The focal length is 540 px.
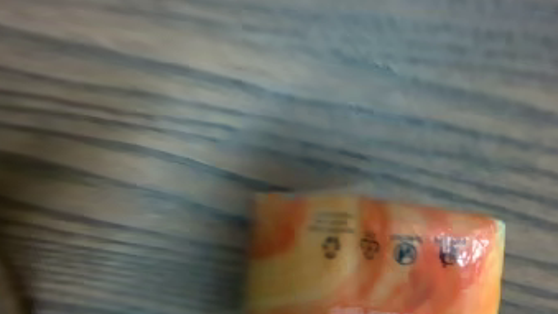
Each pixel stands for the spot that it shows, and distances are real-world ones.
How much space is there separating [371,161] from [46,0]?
0.089 meters

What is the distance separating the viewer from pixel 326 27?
0.437 ft

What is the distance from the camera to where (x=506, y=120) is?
0.131 metres

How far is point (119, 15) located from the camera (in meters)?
0.134

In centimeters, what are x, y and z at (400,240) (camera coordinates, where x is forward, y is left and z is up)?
(10.0, -2.3, -1.6)

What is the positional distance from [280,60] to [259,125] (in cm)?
1.7

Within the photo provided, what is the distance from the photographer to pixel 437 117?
0.131 meters

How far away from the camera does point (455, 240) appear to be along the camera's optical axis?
0.100m

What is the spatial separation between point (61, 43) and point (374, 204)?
0.285 ft

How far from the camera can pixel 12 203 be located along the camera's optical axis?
0.436 ft

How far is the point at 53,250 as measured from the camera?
0.132 meters

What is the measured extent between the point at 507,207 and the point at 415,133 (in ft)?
0.096

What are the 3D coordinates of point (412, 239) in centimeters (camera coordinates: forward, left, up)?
(10.0, -2.5, -1.6)

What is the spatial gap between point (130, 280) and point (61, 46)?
0.197 feet

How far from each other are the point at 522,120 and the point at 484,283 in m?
0.050

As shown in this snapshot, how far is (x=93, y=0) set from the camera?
0.135 meters

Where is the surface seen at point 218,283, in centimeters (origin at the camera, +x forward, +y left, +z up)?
(13.1, 1.5, -3.1)

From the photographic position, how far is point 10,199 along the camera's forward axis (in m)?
0.133
